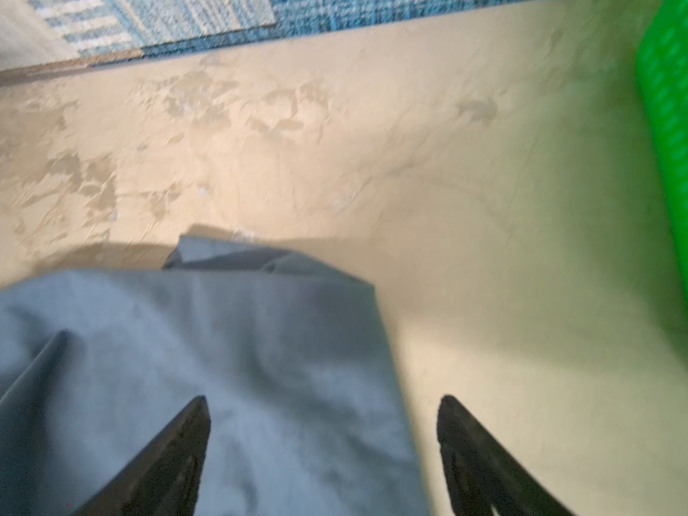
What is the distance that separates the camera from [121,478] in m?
0.060

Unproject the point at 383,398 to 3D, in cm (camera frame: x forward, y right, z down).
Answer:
(15.1, 2.0, 6.7)

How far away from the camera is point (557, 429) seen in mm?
144

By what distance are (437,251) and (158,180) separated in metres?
0.199

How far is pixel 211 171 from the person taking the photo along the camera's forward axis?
19.9 centimetres

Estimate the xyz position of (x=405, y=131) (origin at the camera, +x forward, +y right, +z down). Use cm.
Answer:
(18.3, 3.8, -7.4)

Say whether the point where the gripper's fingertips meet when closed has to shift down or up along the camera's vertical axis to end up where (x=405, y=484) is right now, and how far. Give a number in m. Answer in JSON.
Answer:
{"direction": "down", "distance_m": 0.053}

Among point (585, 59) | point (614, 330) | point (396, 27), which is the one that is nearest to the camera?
point (614, 330)

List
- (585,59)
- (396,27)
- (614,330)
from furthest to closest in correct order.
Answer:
1. (396,27)
2. (585,59)
3. (614,330)

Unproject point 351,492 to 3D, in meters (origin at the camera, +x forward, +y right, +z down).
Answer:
(0.142, 0.003, 0.106)

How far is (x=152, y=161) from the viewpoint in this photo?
0.685ft

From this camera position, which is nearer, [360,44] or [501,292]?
[501,292]

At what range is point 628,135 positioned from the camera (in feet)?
0.540

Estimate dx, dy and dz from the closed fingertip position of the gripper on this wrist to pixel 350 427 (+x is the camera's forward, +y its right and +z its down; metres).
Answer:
(0.056, 0.010, 0.032)

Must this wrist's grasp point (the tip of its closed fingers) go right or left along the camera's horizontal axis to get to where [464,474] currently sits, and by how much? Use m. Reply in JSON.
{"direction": "right", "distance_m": 0.041}

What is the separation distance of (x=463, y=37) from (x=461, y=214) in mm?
112

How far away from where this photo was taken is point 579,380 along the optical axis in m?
0.146

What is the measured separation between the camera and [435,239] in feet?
0.552

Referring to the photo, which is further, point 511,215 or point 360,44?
point 360,44

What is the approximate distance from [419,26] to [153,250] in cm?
23.1

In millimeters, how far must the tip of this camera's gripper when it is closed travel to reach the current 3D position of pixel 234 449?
92

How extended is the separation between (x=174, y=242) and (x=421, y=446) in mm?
189

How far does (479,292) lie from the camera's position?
160mm

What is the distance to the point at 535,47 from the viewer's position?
0.182 m

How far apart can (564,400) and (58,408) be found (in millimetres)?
283

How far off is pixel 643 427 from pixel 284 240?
7.65 inches

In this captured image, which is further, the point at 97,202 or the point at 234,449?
the point at 97,202
